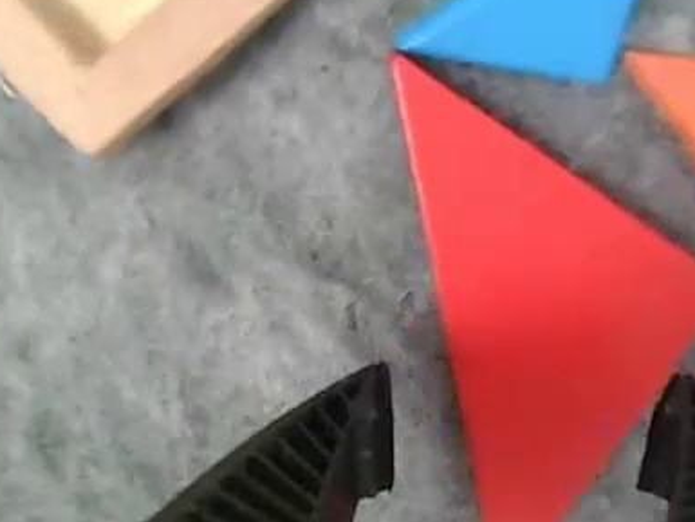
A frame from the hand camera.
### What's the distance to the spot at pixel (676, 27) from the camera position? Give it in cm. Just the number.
13.0

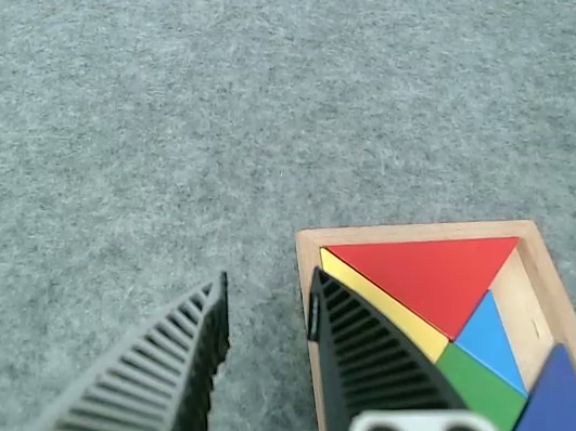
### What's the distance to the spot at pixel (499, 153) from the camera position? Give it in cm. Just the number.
28.4

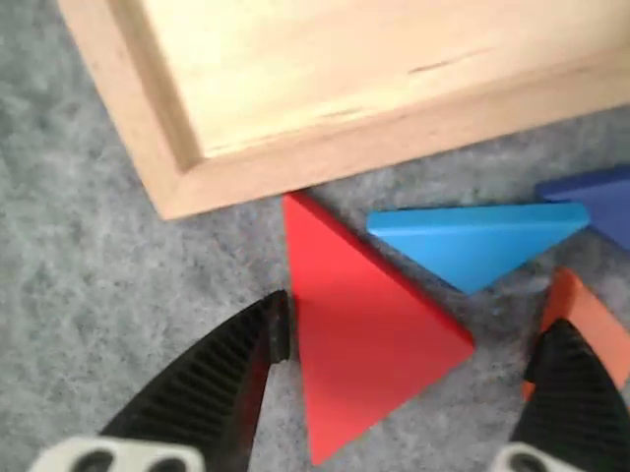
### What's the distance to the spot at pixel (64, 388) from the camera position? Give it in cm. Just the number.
14.3

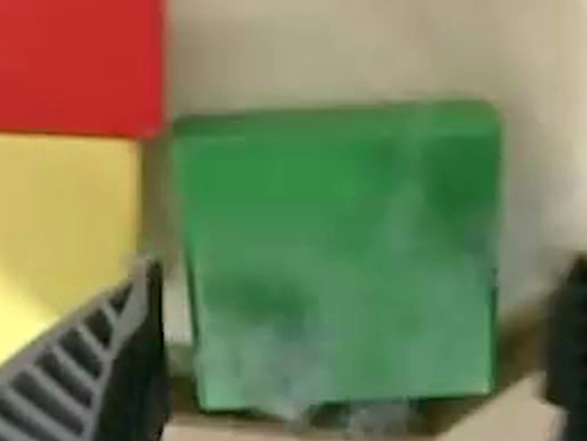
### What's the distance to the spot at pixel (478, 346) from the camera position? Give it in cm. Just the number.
12.5

